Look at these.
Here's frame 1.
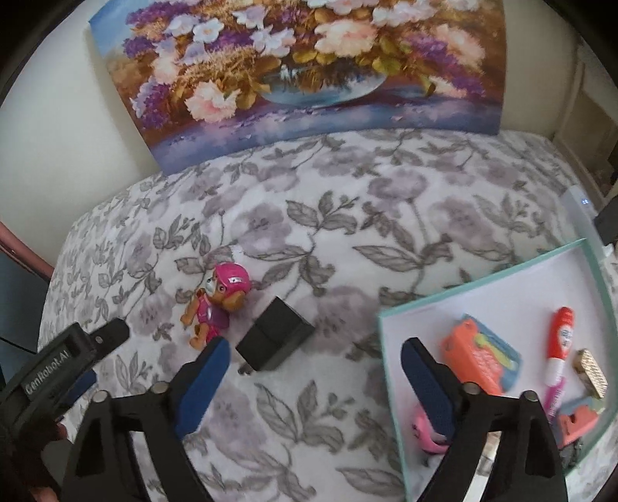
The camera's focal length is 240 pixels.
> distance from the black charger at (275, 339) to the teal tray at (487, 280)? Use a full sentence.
The segment joining the black charger at (275, 339) and the teal tray at (487, 280) has a length of 0.17 m.
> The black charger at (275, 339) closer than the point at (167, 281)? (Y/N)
Y
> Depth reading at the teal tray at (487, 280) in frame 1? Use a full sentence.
The teal tray at (487, 280) in frame 1 sits 0.15 m from the camera.
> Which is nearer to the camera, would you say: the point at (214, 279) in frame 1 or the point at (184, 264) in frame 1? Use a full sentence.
Between the point at (214, 279) in frame 1 and the point at (184, 264) in frame 1, the lens is nearest to the point at (214, 279) in frame 1.
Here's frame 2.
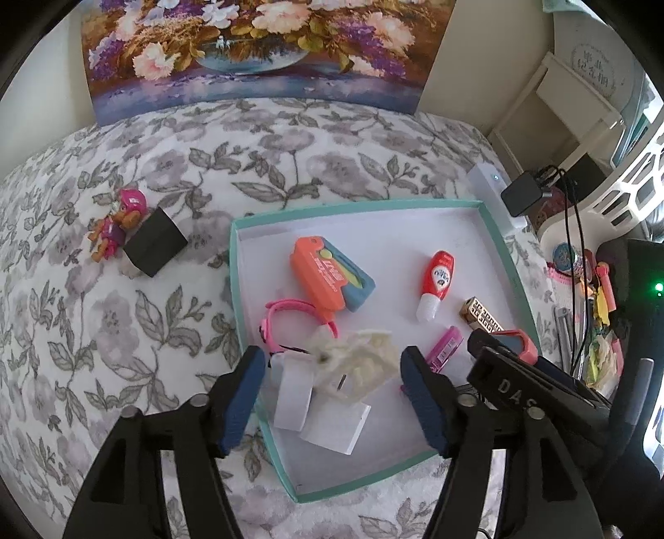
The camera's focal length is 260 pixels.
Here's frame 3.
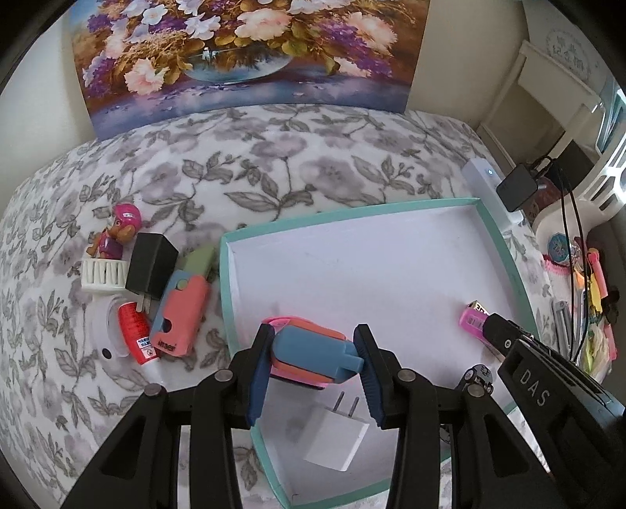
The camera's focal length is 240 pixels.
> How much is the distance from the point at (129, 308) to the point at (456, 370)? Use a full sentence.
The point at (129, 308) and the point at (456, 370) sit about 0.30 m from each other.
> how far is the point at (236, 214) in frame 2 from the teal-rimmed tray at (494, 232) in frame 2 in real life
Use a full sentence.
The point at (236, 214) in frame 2 lies at a distance from the teal-rimmed tray at (494, 232) in frame 2 of about 0.30 m.
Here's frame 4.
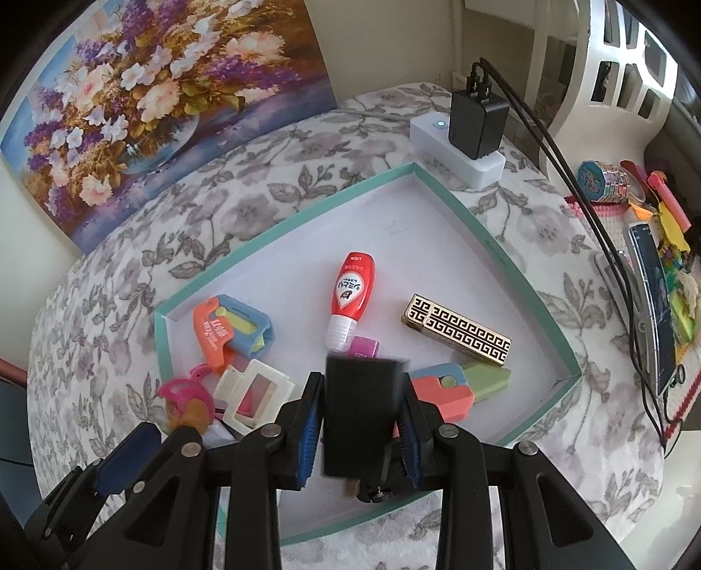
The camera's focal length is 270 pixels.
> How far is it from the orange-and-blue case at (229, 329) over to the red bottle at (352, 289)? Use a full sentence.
In the real scene, the orange-and-blue case at (229, 329) and the red bottle at (352, 289) are separated by 0.10 m, point to point.
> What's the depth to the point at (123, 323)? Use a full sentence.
In this image, the depth of the point at (123, 323) is roughly 0.26 m.
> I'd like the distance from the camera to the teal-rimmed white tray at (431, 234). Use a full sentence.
Measured from the camera, the teal-rimmed white tray at (431, 234) is 0.23 m away.
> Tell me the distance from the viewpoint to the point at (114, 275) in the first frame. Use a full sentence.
Judging by eye, the point at (114, 275) in the first frame is 0.28 m from the camera.
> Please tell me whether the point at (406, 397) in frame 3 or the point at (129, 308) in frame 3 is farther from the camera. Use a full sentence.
Between the point at (406, 397) in frame 3 and the point at (129, 308) in frame 3, the object deeper in the scene is the point at (129, 308) in frame 3.
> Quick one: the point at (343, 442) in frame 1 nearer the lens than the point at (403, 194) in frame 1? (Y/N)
Y
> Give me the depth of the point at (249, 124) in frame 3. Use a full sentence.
In camera coordinates, the point at (249, 124) in frame 3 has a depth of 0.29 m.
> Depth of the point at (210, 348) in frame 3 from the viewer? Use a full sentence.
Seen from the camera, the point at (210, 348) in frame 3 lies at a depth of 0.18 m.
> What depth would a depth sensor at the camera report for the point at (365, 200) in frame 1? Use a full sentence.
Along the camera's viewing axis, the point at (365, 200) in frame 1 is 0.24 m out.
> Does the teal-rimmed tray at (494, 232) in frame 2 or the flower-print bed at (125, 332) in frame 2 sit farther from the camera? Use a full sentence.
Between the teal-rimmed tray at (494, 232) in frame 2 and the flower-print bed at (125, 332) in frame 2, the one lying at greater depth is the teal-rimmed tray.
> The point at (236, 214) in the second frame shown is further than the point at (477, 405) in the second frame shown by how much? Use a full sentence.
The point at (236, 214) in the second frame shown is more remote from the camera than the point at (477, 405) in the second frame shown by 0.17 m.
